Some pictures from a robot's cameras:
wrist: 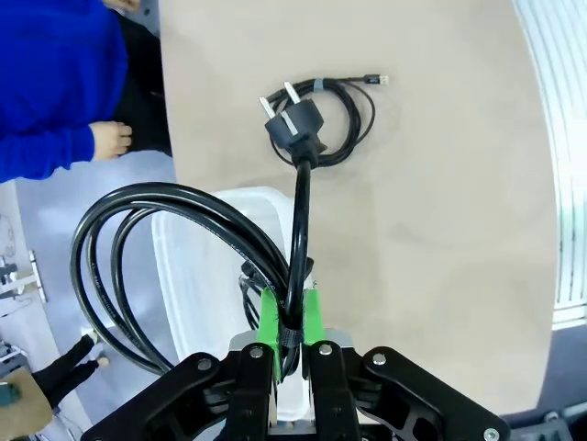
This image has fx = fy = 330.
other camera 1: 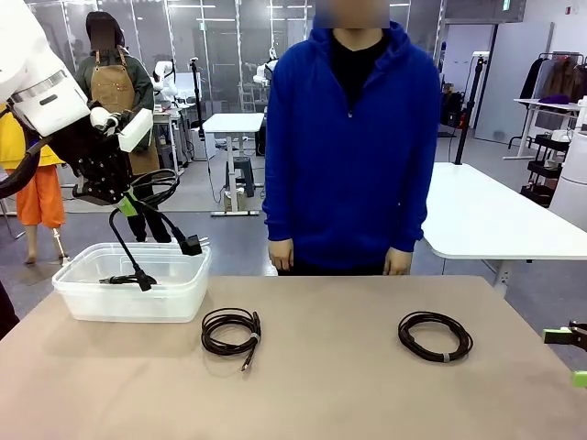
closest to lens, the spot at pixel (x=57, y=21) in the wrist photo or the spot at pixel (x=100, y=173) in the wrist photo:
spot at pixel (x=57, y=21) in the wrist photo
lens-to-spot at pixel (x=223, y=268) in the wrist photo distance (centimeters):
54.3
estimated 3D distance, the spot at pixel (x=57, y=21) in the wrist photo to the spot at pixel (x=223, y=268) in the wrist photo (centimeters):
56.0
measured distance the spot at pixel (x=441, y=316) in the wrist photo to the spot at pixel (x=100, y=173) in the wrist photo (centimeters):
203.9
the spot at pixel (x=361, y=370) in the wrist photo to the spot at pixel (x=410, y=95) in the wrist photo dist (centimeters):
40.5
